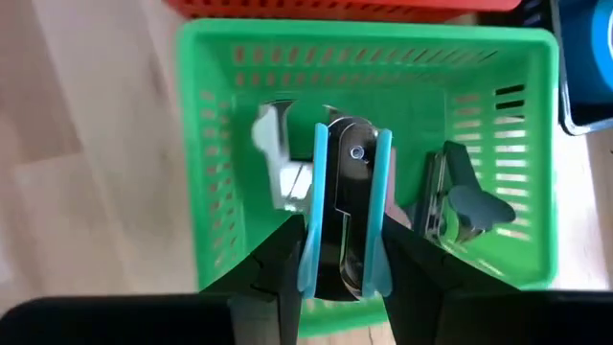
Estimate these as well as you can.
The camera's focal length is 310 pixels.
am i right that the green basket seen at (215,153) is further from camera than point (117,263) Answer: no
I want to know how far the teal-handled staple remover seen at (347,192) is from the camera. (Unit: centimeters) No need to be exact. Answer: 9 centimeters
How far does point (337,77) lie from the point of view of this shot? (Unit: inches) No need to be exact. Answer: 6 inches
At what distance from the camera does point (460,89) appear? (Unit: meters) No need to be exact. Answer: 0.17 meters
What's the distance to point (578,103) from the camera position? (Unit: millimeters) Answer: 154 millimeters
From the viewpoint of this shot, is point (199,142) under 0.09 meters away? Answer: no
